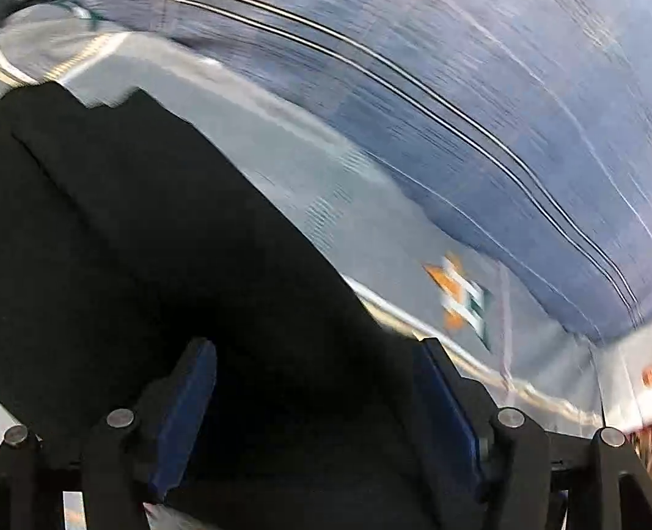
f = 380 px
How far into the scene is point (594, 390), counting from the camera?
Approximately 48 centimeters.
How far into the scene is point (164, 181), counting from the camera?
Approximately 18 centimeters.
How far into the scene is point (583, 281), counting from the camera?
Approximately 44 centimeters.
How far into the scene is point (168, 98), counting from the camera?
Approximately 23 centimeters.
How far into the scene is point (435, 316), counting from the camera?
Approximately 30 centimeters.
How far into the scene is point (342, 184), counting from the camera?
Approximately 29 centimeters.
